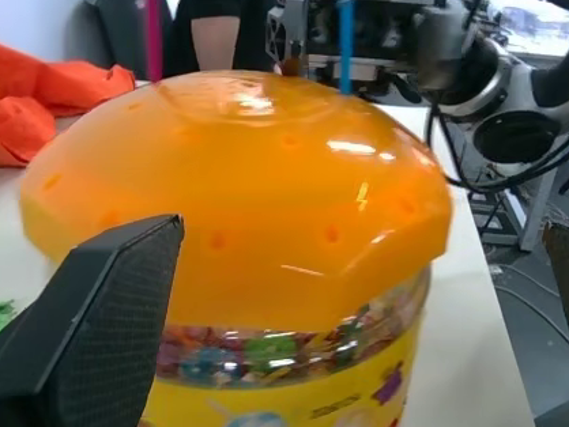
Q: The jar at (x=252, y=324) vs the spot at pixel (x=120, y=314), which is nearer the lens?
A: spot at pixel (x=120, y=314)
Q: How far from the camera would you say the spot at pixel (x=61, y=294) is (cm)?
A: 7.0
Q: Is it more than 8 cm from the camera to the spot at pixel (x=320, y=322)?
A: yes
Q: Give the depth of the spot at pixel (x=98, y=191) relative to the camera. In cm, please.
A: 16.0
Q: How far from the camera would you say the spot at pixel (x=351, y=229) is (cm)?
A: 14.5
